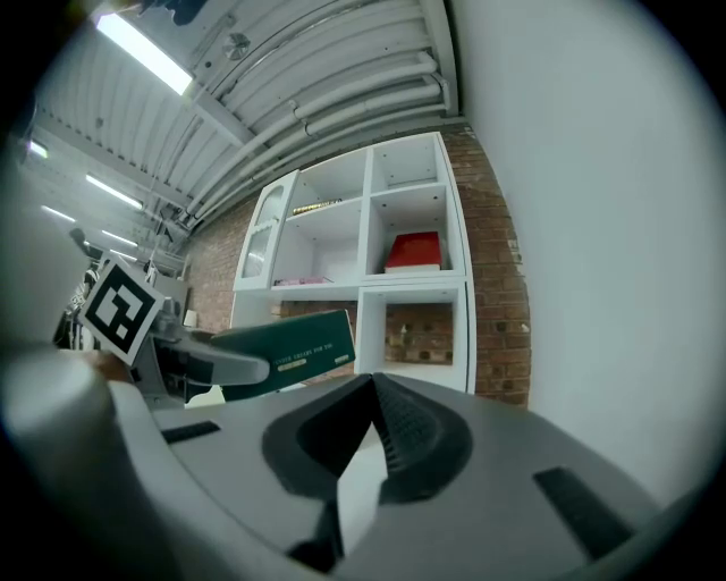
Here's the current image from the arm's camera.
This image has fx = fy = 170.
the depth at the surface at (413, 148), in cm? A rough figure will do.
62 centimetres.
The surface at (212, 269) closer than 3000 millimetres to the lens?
Yes.
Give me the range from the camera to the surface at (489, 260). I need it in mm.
650 millimetres.
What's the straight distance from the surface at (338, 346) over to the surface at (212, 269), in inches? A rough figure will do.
93 inches.
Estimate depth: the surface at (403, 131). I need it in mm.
1052 millimetres.
